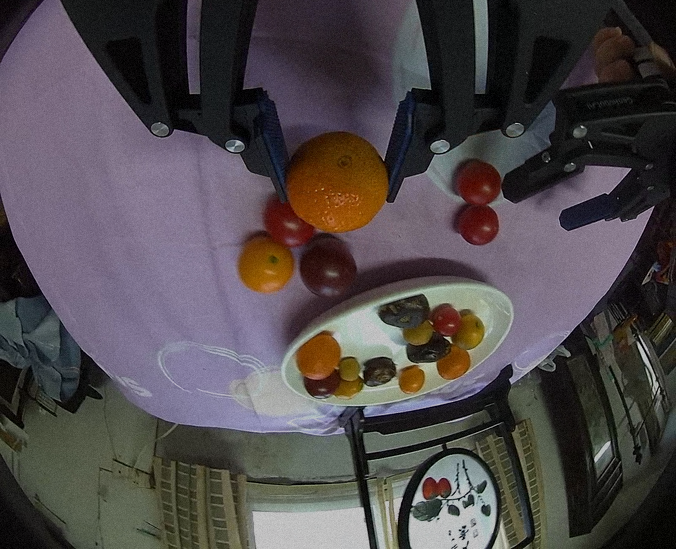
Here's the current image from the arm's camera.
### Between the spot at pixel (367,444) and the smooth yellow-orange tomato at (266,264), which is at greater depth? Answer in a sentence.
Between the spot at pixel (367,444) and the smooth yellow-orange tomato at (266,264), the one lying at greater depth is the spot at pixel (367,444).

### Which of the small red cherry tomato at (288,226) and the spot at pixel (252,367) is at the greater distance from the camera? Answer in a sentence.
Of the small red cherry tomato at (288,226) and the spot at pixel (252,367), the more distant from the viewpoint is the spot at pixel (252,367).

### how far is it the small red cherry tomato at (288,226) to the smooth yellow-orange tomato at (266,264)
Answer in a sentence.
Between the small red cherry tomato at (288,226) and the smooth yellow-orange tomato at (266,264), the distance is 1.1in.

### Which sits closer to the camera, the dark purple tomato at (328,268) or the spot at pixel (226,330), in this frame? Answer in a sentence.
The nearer to the camera, of the dark purple tomato at (328,268) and the spot at pixel (226,330), is the dark purple tomato at (328,268).

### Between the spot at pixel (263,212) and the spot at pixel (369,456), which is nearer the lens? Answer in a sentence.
Of the spot at pixel (369,456) and the spot at pixel (263,212), the camera is closer to the spot at pixel (263,212).

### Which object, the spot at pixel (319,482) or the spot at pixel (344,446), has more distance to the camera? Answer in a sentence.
Of the spot at pixel (319,482) and the spot at pixel (344,446), the one sitting further away is the spot at pixel (344,446).

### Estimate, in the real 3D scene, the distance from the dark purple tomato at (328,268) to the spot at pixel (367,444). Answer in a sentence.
Taking depth into account, the dark purple tomato at (328,268) and the spot at pixel (367,444) are 41.1in apart.

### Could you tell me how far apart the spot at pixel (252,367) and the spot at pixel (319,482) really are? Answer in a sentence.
The straight-line distance between the spot at pixel (252,367) and the spot at pixel (319,482) is 33.5in.

